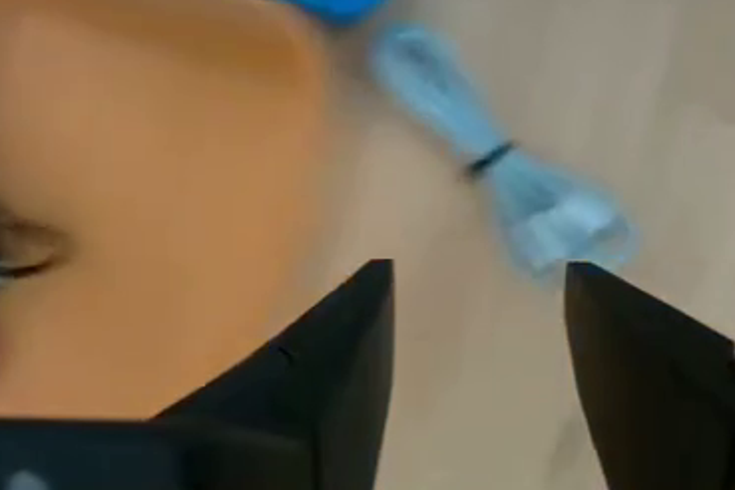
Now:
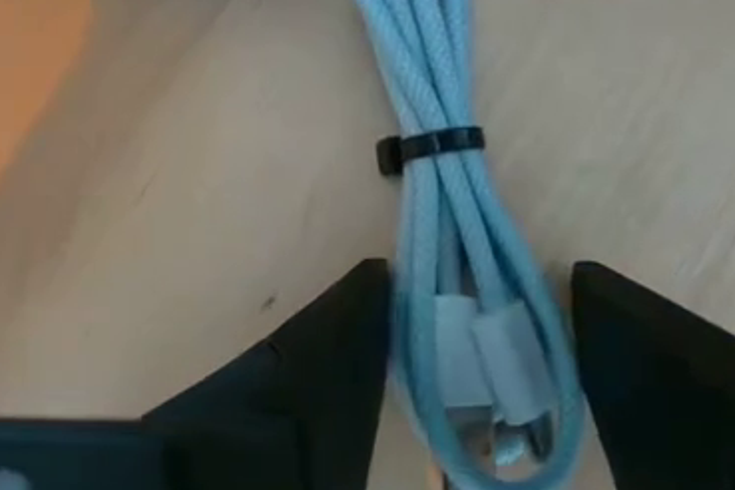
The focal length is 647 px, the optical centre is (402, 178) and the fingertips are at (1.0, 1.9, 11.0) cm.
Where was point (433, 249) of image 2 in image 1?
[513, 201]
